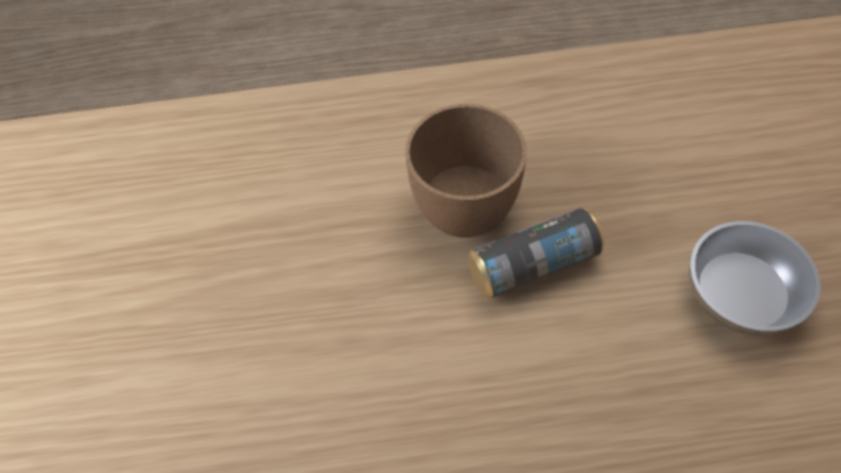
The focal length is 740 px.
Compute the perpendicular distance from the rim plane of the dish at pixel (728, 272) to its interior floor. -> roughly 3.4 cm
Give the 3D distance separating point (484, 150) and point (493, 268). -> roughly 16.2 cm
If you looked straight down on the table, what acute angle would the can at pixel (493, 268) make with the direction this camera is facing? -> roughly 72 deg
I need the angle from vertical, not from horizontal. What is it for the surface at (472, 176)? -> roughly 90 deg
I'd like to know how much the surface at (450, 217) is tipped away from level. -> roughly 85 deg
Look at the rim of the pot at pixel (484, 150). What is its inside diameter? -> roughly 11.5 cm
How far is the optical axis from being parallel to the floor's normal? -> roughly 32 deg
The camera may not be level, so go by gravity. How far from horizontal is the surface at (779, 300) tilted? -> roughly 1 deg
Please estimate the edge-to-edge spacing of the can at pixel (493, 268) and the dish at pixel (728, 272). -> roughly 8.5 cm
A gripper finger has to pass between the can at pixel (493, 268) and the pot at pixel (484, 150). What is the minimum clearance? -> roughly 2.0 cm
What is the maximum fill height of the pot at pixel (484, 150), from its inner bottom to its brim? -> roughly 8.8 cm
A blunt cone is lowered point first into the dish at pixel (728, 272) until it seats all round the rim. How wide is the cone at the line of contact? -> roughly 11.4 cm
